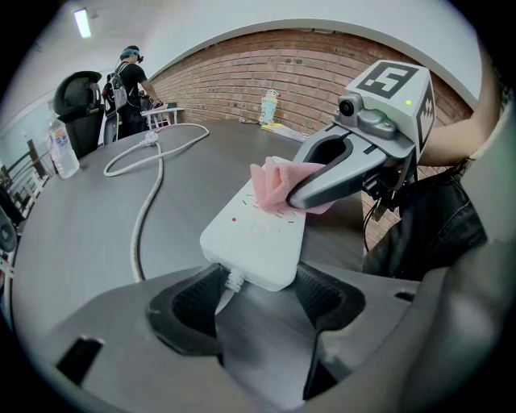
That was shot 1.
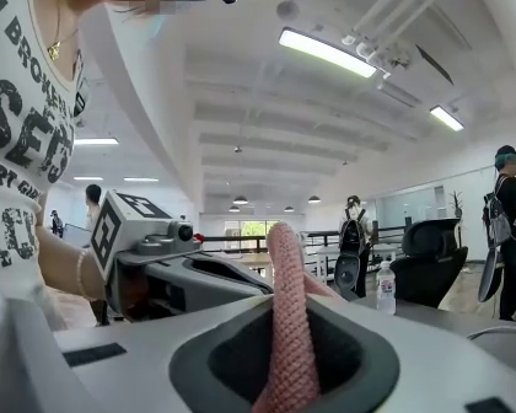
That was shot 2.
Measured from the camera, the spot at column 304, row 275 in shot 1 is 2.9 inches away.
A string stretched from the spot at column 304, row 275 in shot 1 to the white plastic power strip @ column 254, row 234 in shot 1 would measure 2.0 inches.
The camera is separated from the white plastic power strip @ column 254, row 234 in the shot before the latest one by 4.1 inches.
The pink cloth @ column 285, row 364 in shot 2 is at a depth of 2.6 inches.
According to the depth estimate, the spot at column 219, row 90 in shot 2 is 106.2 inches from the camera.
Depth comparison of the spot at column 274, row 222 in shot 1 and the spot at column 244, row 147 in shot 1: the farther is the spot at column 244, row 147 in shot 1.
